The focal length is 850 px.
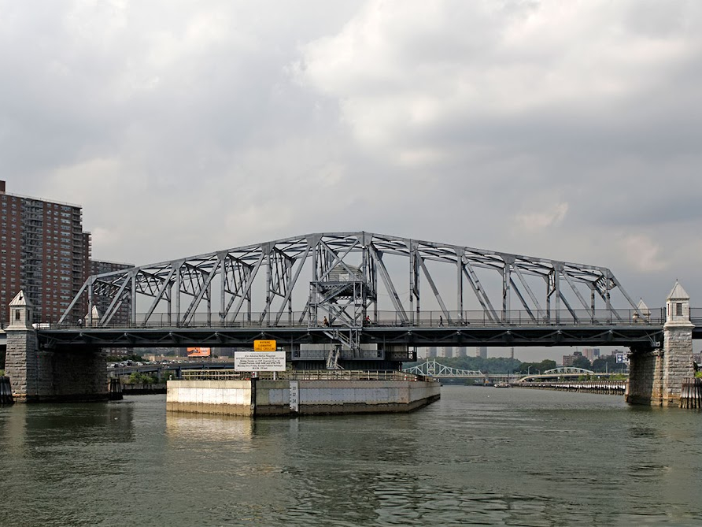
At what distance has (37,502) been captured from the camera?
1399 inches

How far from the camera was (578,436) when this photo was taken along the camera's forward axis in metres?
65.0

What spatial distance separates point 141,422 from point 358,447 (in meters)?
32.8

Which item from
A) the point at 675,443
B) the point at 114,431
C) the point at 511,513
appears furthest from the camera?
the point at 114,431

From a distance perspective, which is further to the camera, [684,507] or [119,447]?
[119,447]

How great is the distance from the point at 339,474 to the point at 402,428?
26.7 meters

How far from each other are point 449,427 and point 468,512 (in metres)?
39.7

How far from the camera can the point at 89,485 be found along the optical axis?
1568 inches

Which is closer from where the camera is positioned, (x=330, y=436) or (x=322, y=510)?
(x=322, y=510)

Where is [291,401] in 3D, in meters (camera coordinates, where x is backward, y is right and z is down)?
(-78.06, -5.49, 12.74)

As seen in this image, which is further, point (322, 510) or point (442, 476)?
point (442, 476)

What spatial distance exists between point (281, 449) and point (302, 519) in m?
20.9

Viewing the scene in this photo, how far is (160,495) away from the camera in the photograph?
1470 inches

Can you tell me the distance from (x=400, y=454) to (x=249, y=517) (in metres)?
19.3

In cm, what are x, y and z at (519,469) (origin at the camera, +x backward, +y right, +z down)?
(-4480, 891, 1086)

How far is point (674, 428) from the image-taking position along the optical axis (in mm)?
71709

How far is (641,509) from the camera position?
34.1 meters

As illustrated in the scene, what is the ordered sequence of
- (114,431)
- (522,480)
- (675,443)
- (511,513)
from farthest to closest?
(114,431) > (675,443) > (522,480) > (511,513)

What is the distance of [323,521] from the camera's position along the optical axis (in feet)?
104

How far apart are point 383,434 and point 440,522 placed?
3123 centimetres

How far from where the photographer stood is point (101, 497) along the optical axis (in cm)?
3671

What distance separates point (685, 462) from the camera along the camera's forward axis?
48.9 meters

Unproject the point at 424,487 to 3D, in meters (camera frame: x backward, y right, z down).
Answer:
(-38.92, 3.38, 10.28)
